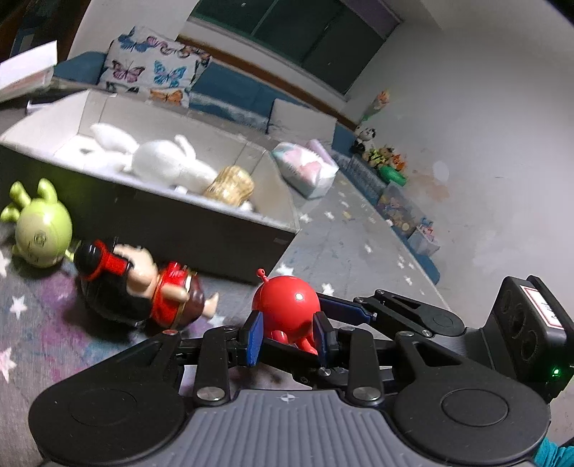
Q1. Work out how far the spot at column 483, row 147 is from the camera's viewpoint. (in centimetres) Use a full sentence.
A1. The distance between the lens and the spot at column 483, row 147 is 165.8 cm.

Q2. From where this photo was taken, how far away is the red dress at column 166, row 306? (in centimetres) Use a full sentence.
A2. Measured from the camera, the red dress at column 166, row 306 is 15.6 cm away.

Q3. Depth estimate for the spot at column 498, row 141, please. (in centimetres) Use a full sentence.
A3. The spot at column 498, row 141 has a depth from the camera of 154.1 cm.

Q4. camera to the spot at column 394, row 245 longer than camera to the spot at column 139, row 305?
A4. yes

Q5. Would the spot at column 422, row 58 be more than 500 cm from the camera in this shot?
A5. no

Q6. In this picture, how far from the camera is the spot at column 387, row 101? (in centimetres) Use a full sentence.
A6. Relative to the camera, the spot at column 387, row 101 sits at a depth of 235.4 cm.

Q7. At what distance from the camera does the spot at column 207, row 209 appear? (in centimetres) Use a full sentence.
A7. The spot at column 207, row 209 is at a depth of 19.1 cm.

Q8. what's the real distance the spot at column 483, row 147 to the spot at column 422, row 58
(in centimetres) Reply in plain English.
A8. Straight-line distance, the spot at column 483, row 147 to the spot at column 422, row 58: 128.8 cm.

